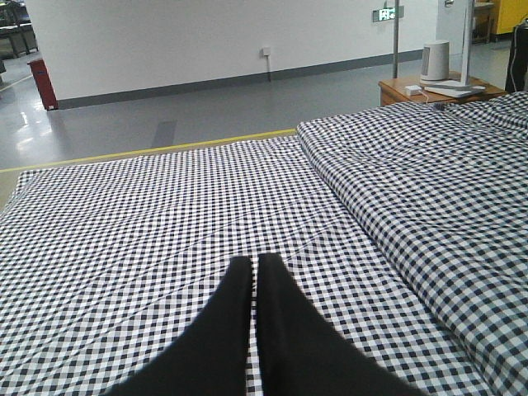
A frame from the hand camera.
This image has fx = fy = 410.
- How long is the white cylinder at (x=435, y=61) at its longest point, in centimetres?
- 17.8 centimetres
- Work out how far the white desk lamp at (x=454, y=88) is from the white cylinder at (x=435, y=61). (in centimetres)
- 20.1 centimetres
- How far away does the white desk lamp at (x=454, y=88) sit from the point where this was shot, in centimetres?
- 179.1 centimetres
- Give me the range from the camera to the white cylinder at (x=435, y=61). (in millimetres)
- 1916 millimetres
